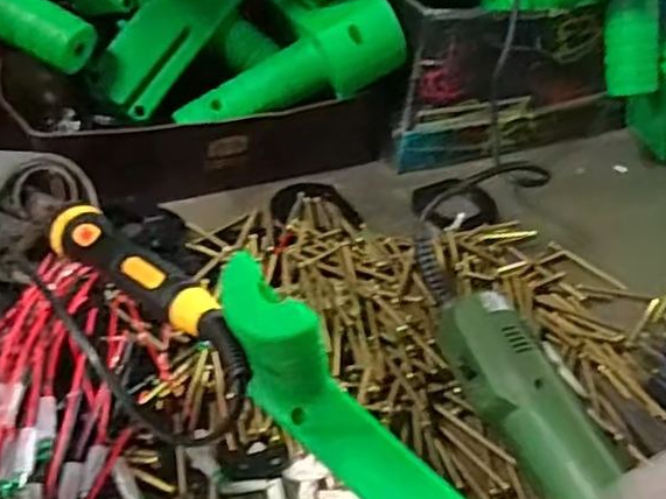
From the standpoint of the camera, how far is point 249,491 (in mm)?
339

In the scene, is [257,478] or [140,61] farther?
[140,61]

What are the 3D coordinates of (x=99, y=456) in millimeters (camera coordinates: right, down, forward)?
(-97, 86, 317)

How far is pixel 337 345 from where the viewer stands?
38.6 cm

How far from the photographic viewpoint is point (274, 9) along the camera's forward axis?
0.53 metres

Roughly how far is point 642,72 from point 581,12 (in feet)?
0.19

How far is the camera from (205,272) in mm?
416

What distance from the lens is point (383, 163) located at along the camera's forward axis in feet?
1.84

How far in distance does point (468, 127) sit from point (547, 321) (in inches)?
6.69

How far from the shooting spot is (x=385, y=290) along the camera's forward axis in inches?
16.64

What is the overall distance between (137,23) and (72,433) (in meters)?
0.27

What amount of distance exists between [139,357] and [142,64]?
20.8 cm

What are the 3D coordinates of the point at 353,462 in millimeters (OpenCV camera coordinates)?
(8, 83, 299)

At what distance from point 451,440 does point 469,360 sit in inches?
1.74

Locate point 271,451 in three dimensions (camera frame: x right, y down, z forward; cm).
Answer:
(-2.9, 9.4, 35.5)

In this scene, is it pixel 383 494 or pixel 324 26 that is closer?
pixel 383 494

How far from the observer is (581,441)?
33.5 cm

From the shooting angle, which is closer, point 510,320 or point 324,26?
point 510,320

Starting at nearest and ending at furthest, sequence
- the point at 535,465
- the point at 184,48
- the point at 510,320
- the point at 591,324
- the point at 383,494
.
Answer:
the point at 383,494
the point at 535,465
the point at 510,320
the point at 591,324
the point at 184,48

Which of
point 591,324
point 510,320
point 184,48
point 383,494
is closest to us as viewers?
point 383,494

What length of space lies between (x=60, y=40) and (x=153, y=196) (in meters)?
0.11

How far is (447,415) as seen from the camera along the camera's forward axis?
383mm

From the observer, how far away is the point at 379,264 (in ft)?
1.46
